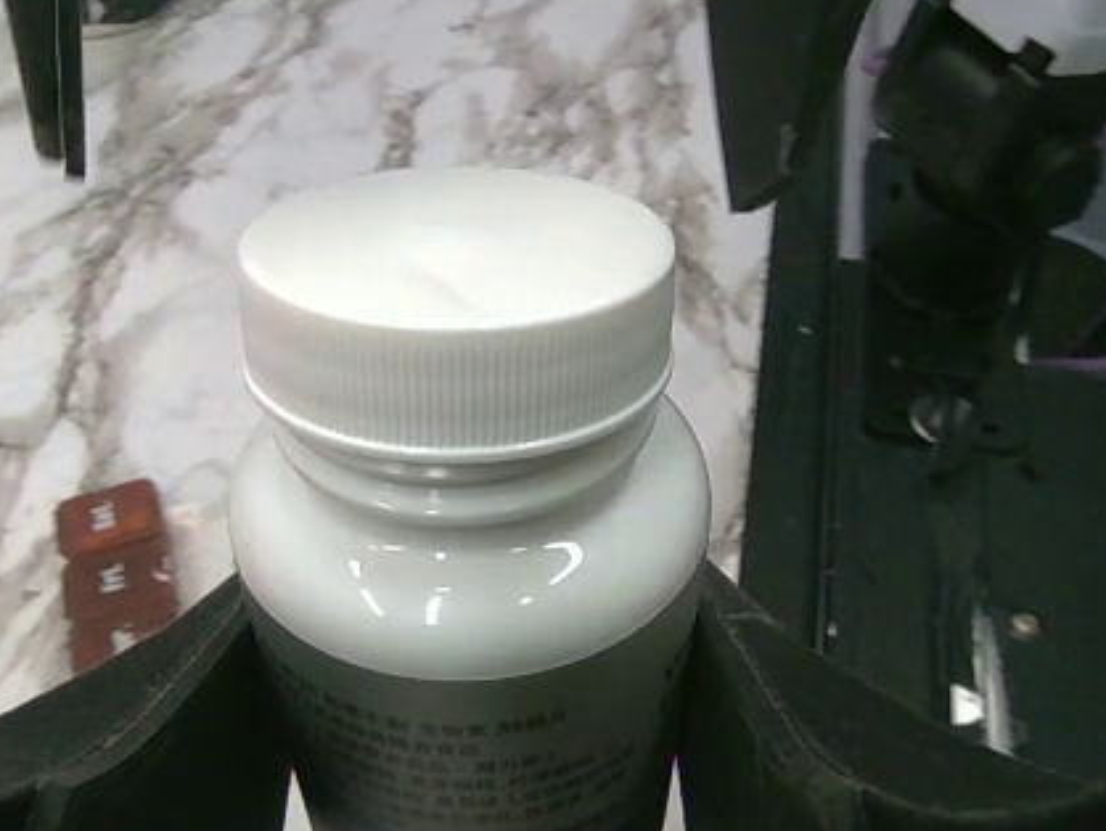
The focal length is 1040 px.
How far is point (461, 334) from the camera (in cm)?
7.7
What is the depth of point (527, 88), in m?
0.595
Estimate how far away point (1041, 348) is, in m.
0.493
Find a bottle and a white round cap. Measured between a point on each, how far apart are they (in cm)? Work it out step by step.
Bottle: at (469, 482), depth ~ 8.4 cm
White round cap: at (464, 316), depth ~ 7.8 cm
Gap across the image ~ 1.3 cm
Depth gap = 8.4 - 7.8 = 0.6 cm
Distance = sqrt(gap across the image**2 + depth gap**2) = sqrt(1.3**2 + 0.6**2) = 1.4 cm
